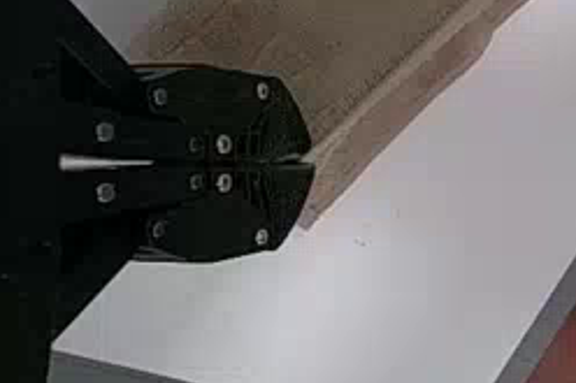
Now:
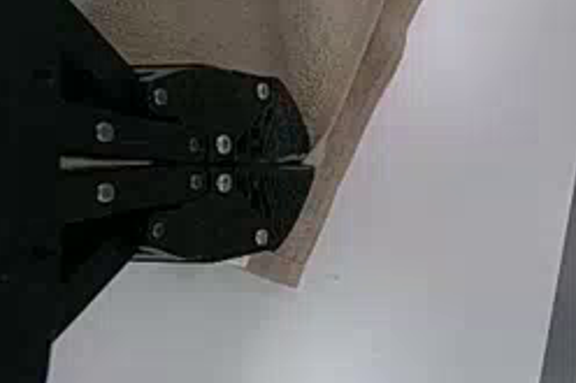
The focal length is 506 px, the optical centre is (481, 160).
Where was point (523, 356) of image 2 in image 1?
[499, 342]
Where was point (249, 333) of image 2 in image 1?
[282, 272]
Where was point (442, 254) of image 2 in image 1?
[460, 244]
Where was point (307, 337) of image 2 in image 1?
[325, 285]
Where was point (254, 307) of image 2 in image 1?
[291, 253]
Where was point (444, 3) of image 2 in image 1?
[545, 21]
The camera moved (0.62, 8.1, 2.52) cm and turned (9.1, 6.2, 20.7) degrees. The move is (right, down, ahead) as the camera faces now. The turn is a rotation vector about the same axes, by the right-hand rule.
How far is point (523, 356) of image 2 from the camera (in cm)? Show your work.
Match in image 1: (499, 342)
Lens distortion: small
Without the rotation = (499, 342) rotated by (-9.1, -6.2, -20.7) degrees = (527, 426)
Disparity in y = 426 - 356 = 70 px
Pixels from centre = 426 - 160 = 266 px
Depth = (focal length * move down - pixels from centre * move ahead) / disparity = (506 * 8.1 - 266 * 2.52) / 70 = (4098.6 - 670.32) / 70 = 3428.28 / 70 = 49.0 cm
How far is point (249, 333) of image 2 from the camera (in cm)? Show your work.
Match in image 1: (282, 272)
Lens distortion: small
Without the rotation = (282, 272) rotated by (-9.1, -6.2, -20.7) degrees = (277, 449)
Disparity in y = 449 - 333 = 116 px
Pixels from centre = 449 - 160 = 289 px
Depth = (focal length * move down - pixels from centre * move ahead) / disparity = (506 * 8.1 - 289 * 2.52) / 116 = (4098.6 - 728.28) / 116 = 3370.32 / 116 = 29.1 cm
